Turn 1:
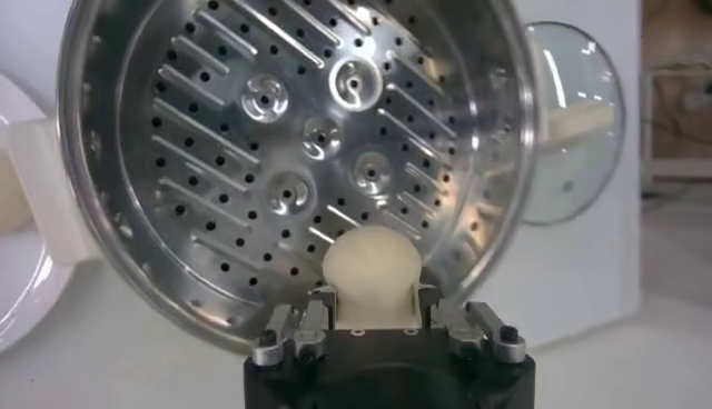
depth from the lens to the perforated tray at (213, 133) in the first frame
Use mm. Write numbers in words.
Two hundred sixty-eight millimetres.

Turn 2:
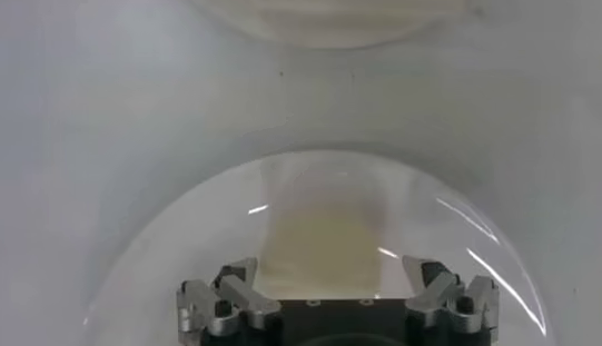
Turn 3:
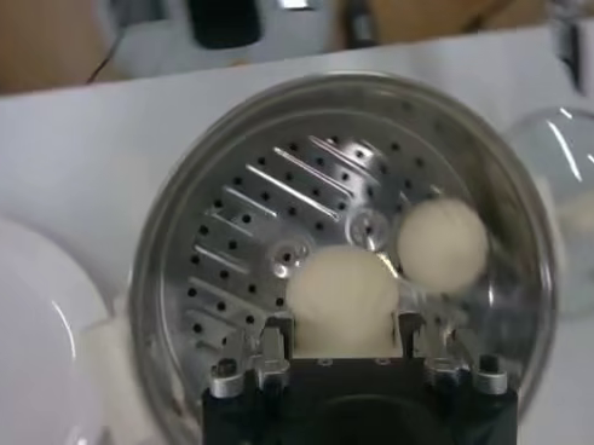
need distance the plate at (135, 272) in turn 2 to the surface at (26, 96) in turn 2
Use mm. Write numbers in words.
One hundred forty-six millimetres.

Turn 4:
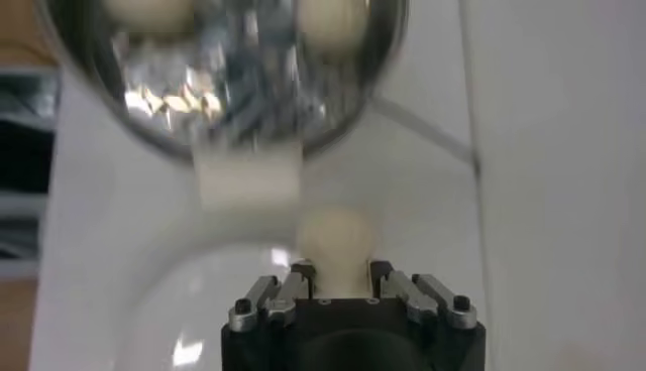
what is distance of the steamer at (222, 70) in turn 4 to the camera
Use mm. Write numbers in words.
Three hundred twenty-three millimetres.

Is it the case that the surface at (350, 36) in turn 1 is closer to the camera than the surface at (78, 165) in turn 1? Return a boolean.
False

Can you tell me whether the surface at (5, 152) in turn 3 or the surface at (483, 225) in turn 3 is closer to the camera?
The surface at (483, 225) in turn 3.

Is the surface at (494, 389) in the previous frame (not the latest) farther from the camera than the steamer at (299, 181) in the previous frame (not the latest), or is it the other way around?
The steamer at (299, 181) in the previous frame (not the latest).

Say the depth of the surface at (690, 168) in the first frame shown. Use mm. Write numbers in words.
One thousand one hundred ninety-eight millimetres.

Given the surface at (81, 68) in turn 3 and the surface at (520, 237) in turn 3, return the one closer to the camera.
The surface at (520, 237) in turn 3.

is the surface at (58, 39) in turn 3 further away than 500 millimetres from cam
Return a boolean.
True

